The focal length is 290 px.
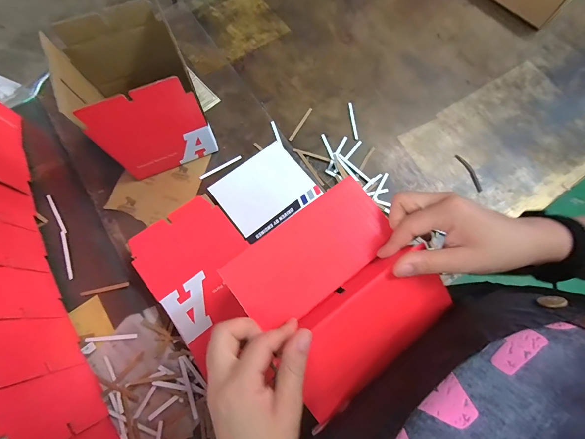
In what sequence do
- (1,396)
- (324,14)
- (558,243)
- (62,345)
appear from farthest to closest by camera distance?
1. (324,14)
2. (62,345)
3. (1,396)
4. (558,243)

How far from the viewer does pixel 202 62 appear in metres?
0.679

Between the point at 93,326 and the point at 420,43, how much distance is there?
0.918 metres

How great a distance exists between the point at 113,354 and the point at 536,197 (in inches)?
33.05

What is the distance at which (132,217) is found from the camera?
0.560 meters

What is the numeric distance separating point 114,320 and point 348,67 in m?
0.719

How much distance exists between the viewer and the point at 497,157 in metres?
0.595

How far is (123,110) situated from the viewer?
1.389ft

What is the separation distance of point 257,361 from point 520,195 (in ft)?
2.022

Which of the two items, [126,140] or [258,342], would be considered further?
[126,140]

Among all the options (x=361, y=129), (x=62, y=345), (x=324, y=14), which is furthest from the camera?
(x=324, y=14)

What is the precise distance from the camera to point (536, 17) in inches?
27.14

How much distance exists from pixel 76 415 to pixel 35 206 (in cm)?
39.4

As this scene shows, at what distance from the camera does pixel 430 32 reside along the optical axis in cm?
71.3

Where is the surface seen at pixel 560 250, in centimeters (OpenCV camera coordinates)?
(22.5, 2.6, 23.9)

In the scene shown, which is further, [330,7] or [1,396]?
[330,7]

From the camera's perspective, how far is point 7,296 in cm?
40.8

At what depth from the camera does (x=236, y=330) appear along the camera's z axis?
246 millimetres

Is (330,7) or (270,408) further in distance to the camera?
(330,7)

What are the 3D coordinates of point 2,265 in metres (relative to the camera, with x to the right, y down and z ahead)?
(-0.430, 0.067, 0.427)

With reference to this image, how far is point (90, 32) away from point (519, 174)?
82.5cm

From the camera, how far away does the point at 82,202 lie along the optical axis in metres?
0.563

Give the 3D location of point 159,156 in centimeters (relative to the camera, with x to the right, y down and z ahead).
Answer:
(-25.0, -11.9, 53.9)
